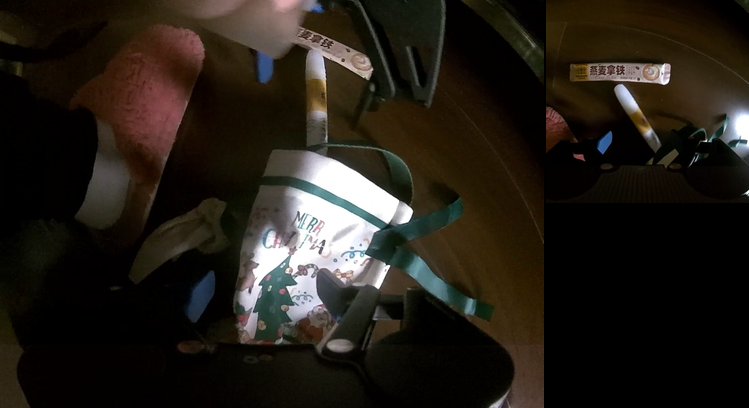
distance from camera to the spot at pixel [677, 97]? Answer in cm. No need to be exact. Digits only. -> 16
distance from camera to the white-and-yellow stick packet @ [635, 117]? Answer in cm. No need to be exact. Digits only. -> 15
distance from camera to the oat-latte sachet @ [619, 74]? Answer in cm. No need to be exact. Digits only. -> 14
distance from camera to the spot at pixel [596, 103]? Answer in cm. No need to be exact. Digits only. -> 16
